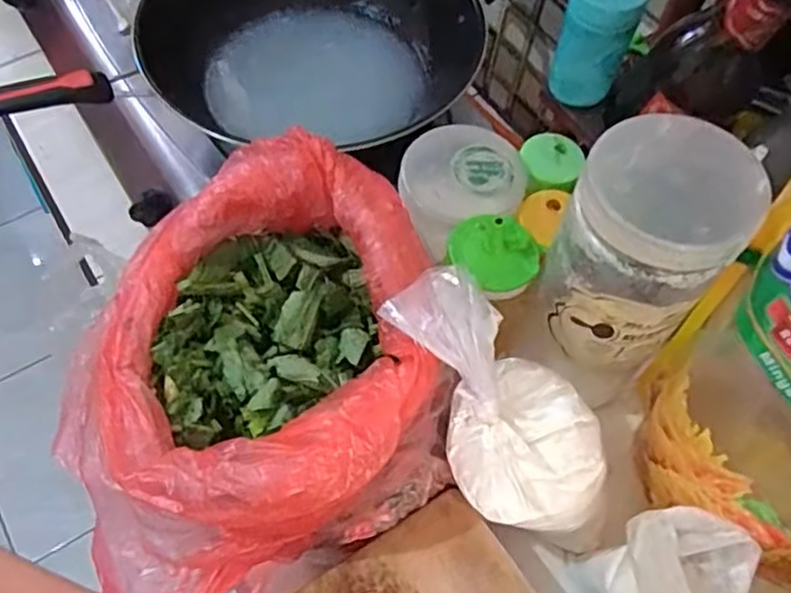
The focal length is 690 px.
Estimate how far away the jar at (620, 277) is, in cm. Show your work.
Edge pixels: (716, 126), (559, 374)
Actual size ≈ 17.6 cm
Size in pixels = √((716 − 559)² + (374 − 126)²) = 294 px
Distance from the camera = focal length × actual size / size in pixels = 690 × 17.6 / 294 = 41.3 cm
